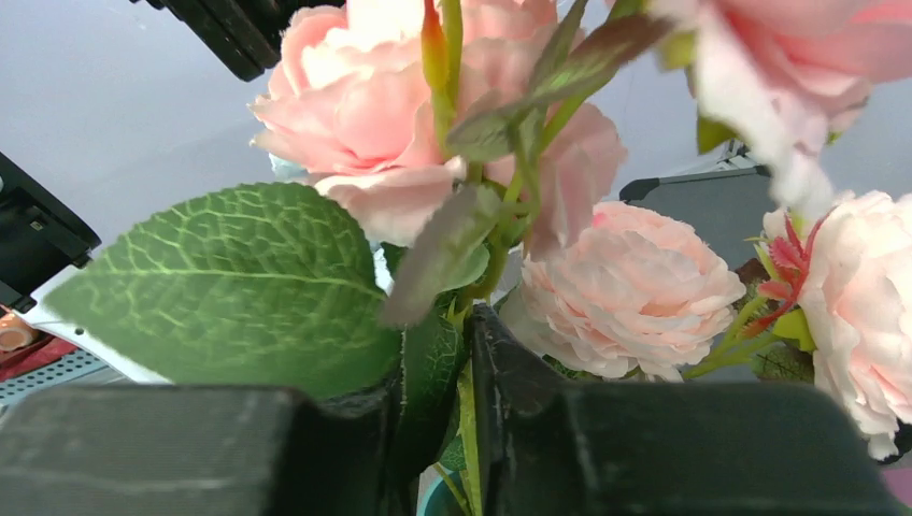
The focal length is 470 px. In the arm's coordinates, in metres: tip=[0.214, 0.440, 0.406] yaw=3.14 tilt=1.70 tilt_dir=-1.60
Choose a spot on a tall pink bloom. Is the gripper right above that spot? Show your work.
Tall pink bloom: pixel (793, 56)
Going straight down, the gripper lands at: (449, 312)
Error right in the picture ≈ 0.077 m
Error up in the picture ≈ -0.016 m (as if seen from straight overhead; perspective puts the point's pixel above the landing spot)
Picture right, in the arm's axes = (cos(yaw), sin(yaw)) = (cos(3.14), sin(3.14)) = (-1.000, 0.002)
Picture up, in the arm's axes = (-sin(yaw), cos(yaw)) = (-0.002, -1.000)
Move = error right × picture right + error up × picture up = 0.077 × (-1.000, 0.002) + (-0.016) × (-0.002, -1.000) = (-0.077, 0.016) m
Target = tip + move = (0.214, 0.440) + (-0.077, 0.016) = (0.137, 0.456) m
Distance to move = √((-0.077)² + 0.016²) = 0.079 m
Lined up (within 0.02 m)? 0.079 ≥ 0.02, so no
